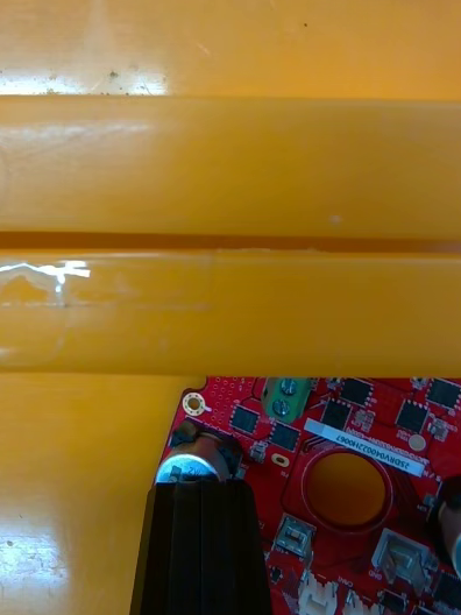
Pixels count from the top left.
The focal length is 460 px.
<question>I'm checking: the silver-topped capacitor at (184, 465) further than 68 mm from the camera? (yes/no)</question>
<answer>Yes</answer>
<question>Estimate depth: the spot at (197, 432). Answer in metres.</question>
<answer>0.113 m</answer>
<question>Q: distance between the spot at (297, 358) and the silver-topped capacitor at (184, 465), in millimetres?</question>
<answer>61 mm</answer>
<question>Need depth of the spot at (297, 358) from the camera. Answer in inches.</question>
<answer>2.2 in</answer>
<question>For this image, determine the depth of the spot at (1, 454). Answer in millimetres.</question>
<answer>123 mm</answer>
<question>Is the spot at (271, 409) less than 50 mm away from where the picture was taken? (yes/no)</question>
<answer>No</answer>
